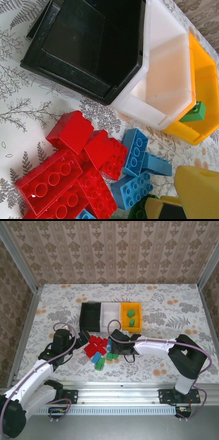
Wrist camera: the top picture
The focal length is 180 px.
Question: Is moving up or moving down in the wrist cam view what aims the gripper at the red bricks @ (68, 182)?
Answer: down

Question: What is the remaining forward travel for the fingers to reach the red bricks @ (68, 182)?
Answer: 65 mm

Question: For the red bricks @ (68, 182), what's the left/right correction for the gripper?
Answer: left 18 mm

